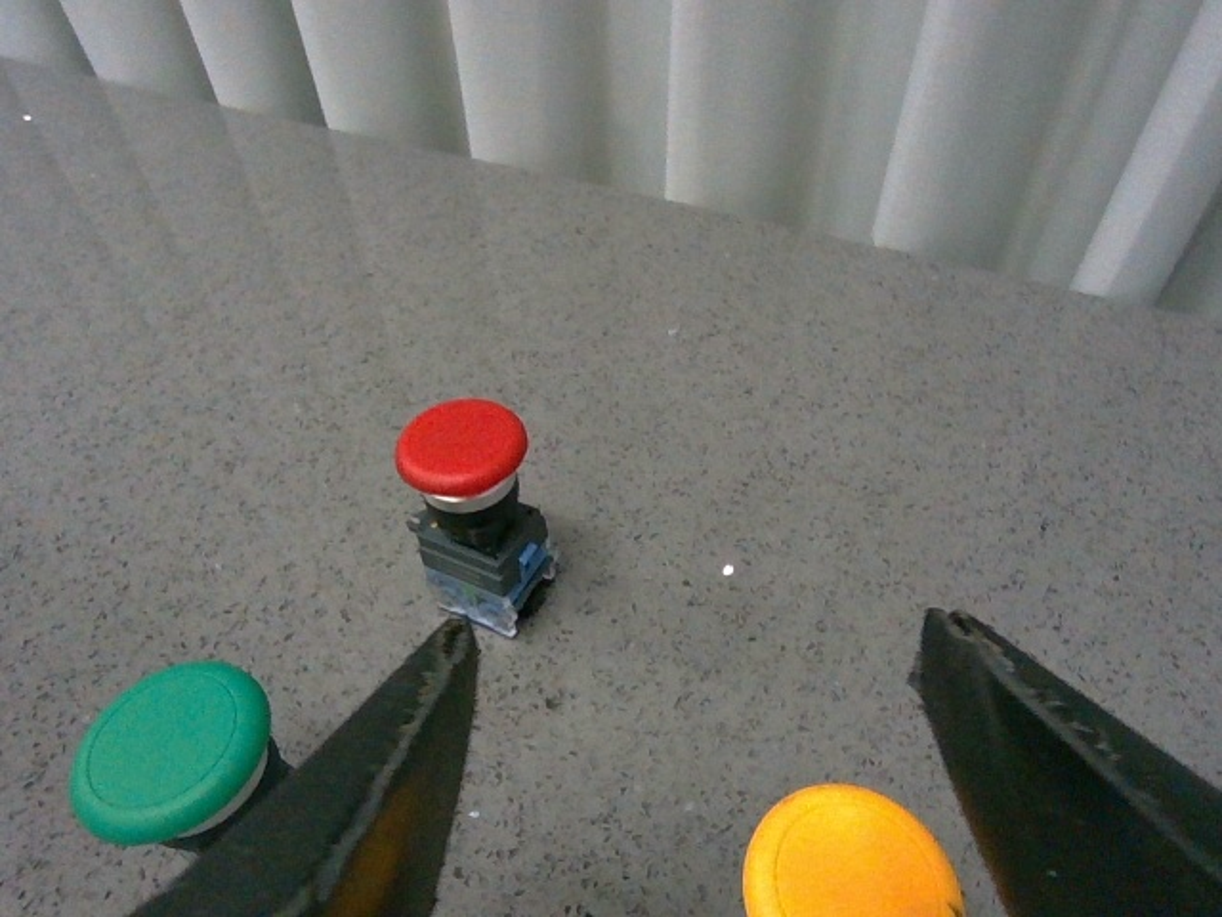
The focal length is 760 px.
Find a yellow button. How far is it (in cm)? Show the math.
Pixel: (852, 860)
Endpoints: (747, 850), (942, 850)
Span in pixels = 942 - 747 = 195 px
Actual span ≈ 3.6 cm
Depth = focal length * actual span / span in pixels = 760 * 3.6 / 195 = 14.0 cm
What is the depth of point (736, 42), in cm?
42.2
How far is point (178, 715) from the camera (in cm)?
16.2
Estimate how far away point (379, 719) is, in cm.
7.7
